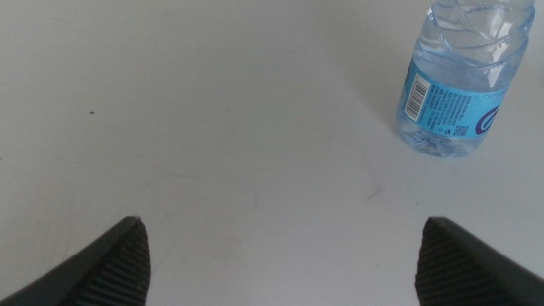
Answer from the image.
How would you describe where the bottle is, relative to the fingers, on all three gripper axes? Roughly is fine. The three-part move needed to put the fingertips on the bottle is 12 centimetres right, 3 centimetres up and 16 centimetres forward.
